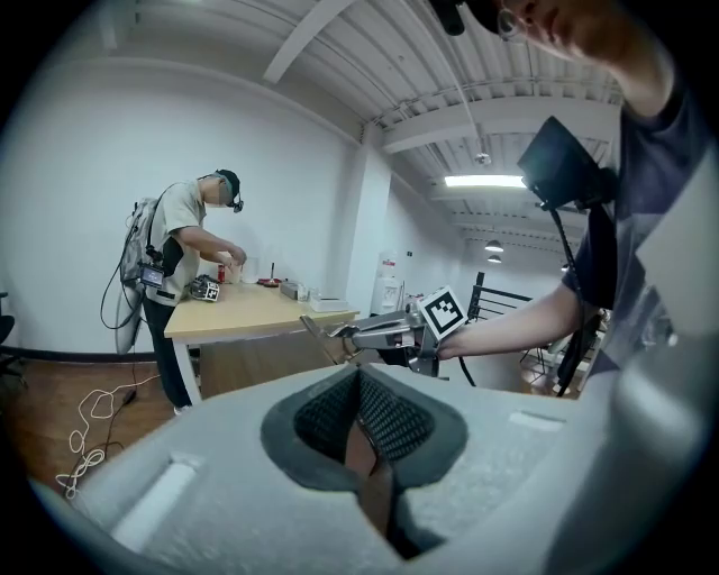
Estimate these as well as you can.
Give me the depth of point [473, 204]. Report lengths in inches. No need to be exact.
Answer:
The z-distance from the camera to point [473, 204] is 146 in.
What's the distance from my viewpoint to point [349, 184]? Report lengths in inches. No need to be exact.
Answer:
The depth of point [349, 184] is 80 in.
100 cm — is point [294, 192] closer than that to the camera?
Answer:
No.
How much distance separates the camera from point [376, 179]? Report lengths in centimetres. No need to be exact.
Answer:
Looking through the camera, point [376, 179] is about 201 cm away.
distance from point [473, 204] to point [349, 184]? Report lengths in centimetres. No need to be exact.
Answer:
Point [349, 184] lies at a distance from point [473, 204] of about 360 cm.
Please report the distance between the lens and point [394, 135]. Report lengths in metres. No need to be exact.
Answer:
Point [394, 135] sits 1.80 m from the camera.
